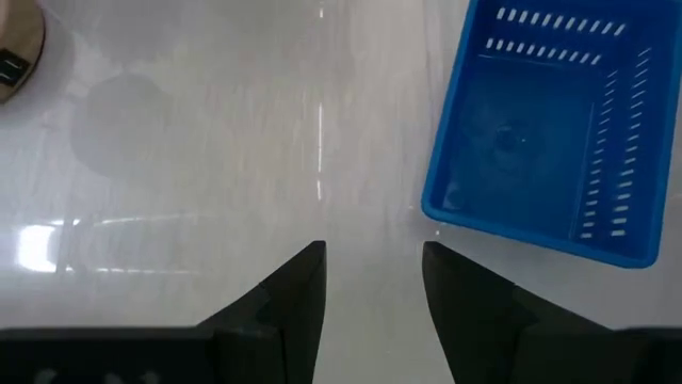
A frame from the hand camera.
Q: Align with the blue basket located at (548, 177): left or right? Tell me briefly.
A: Looks like right.
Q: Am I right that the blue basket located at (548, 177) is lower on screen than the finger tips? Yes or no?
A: No.
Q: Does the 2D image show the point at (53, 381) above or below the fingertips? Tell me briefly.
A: In the 2D image, the point at (53, 381) is below the fingertips.
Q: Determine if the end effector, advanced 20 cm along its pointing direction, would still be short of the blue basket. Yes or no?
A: no
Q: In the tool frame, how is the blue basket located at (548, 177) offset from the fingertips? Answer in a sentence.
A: Move the gripper 15.1 cm to the right, 2.4 cm down and 16.4 cm forward.
